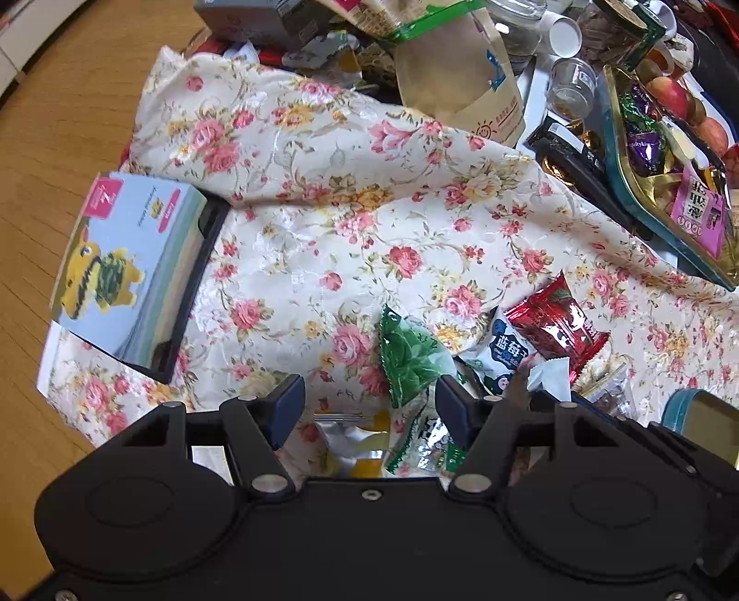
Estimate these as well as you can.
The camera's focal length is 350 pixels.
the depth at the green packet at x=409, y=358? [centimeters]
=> 22.2
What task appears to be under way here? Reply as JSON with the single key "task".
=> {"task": "picking up or sorting small wrapped packets on a table"}
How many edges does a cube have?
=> A cube has 12 edges.
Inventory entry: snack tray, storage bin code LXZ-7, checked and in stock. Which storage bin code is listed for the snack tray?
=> The storage bin code listed is LXZ-7.
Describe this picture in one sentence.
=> A black gripper is held over a floral tablecloth with several small wrapped packets on it, with a light blue box to the left and a tray of snacks and fruit at the upper right.
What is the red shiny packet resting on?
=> The red packet is on the flower-patterned cloth.
